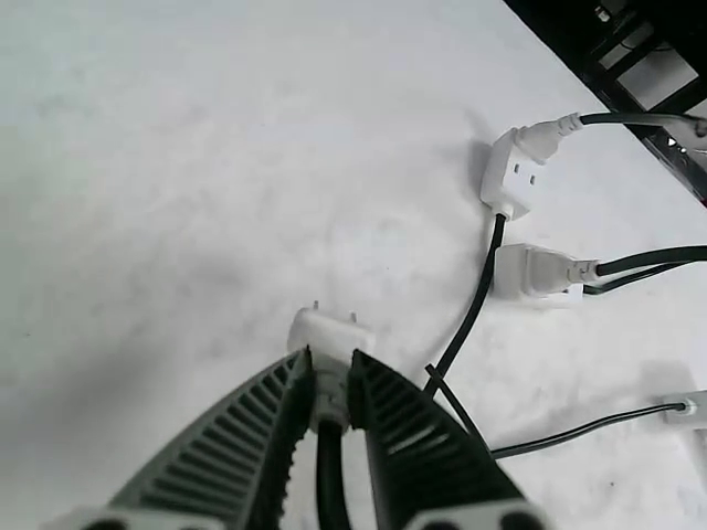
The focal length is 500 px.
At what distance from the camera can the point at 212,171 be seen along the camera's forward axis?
20.5 cm

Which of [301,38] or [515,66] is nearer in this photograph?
[301,38]

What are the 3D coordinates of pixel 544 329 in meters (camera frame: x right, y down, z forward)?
(0.098, 0.032, 0.259)

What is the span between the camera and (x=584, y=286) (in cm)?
28.9

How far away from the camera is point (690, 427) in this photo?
0.278 metres

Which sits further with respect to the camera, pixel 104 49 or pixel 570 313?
pixel 570 313

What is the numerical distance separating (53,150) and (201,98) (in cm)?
6.4

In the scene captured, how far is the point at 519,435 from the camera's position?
0.741ft

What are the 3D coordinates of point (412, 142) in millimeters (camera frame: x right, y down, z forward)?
(31, -67, 269)

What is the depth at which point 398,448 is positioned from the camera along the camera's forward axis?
93mm

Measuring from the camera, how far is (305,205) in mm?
220

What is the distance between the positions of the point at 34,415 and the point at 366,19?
25.9 cm

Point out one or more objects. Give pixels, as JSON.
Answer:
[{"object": "white two-prong plug", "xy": [328, 332]}]

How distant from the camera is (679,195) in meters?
0.389

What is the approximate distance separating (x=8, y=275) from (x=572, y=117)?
243 mm

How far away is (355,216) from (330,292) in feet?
0.135

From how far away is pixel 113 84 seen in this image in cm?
20.0

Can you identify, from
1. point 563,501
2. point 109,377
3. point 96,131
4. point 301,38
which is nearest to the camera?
point 109,377
